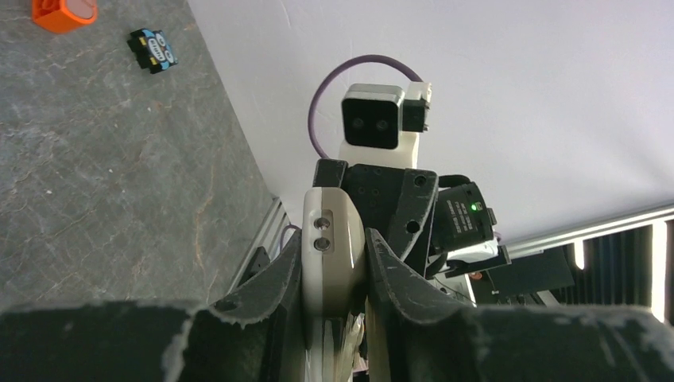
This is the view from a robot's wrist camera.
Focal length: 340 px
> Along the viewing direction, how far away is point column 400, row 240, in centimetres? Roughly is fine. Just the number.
20
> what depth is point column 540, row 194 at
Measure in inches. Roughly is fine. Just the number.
32
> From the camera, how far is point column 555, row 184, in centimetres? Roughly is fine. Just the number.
79
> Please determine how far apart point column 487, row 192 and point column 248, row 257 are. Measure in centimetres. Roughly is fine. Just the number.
56
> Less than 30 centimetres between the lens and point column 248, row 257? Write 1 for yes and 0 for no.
0
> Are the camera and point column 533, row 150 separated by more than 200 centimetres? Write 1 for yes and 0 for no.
0
